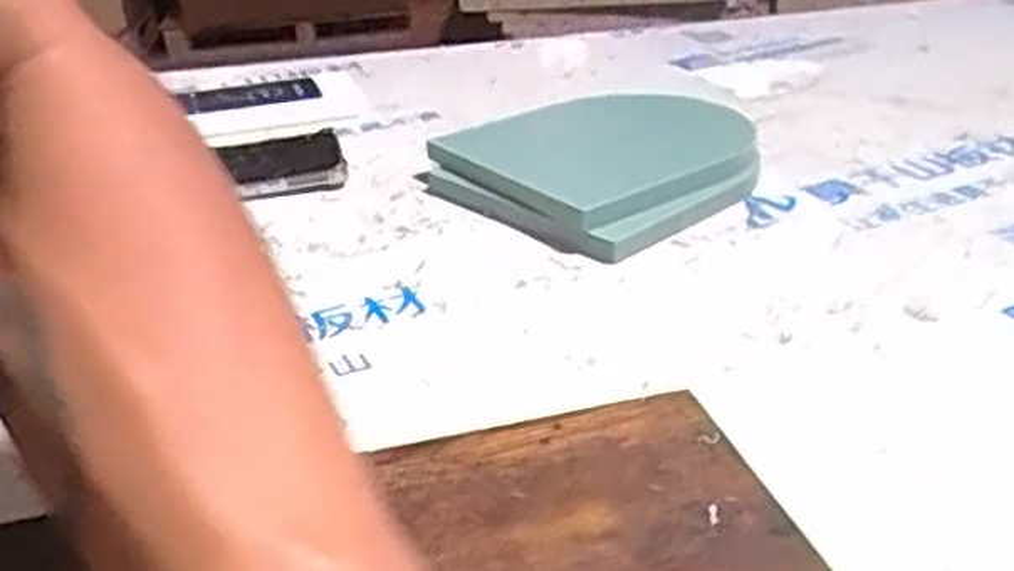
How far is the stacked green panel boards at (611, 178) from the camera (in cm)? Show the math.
Endpoints: (430, 192), (759, 151)
Actual size ~ 19.0 cm
Apparent size = sqrt((759 - 430)**2 + (192 - 151)**2) = 332 px
Focal length ~ 1000 px
Distance = focal length * actual size / apparent size = 1000 * 19.0 / 332 = 57.2 cm
